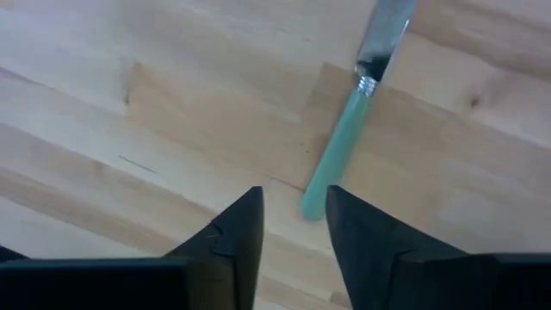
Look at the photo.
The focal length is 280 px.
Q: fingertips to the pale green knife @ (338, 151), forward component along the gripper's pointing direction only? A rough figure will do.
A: The fingertips would draw level with the pale green knife @ (338, 151) after a forward move of 78 mm.
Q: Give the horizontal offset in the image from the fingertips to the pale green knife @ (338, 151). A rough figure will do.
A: The lateral shift required before the jaws line up with the pale green knife @ (338, 151) is 32 mm to the right.
